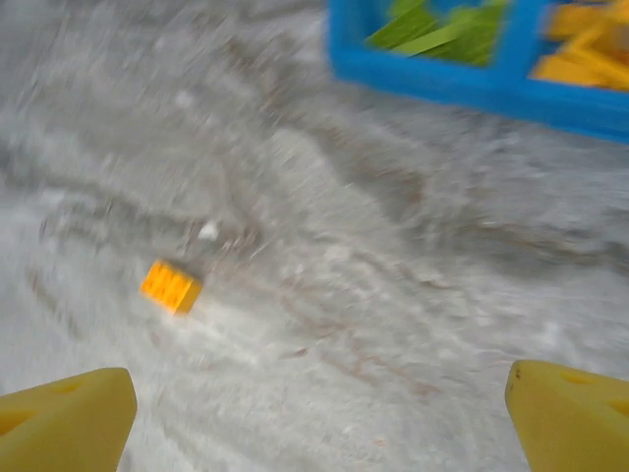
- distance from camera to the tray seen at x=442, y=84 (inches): 12.2
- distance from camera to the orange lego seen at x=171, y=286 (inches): 13.6
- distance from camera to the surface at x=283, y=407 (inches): 12.0
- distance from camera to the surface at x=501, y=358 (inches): 10.8
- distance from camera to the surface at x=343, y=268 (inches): 13.0
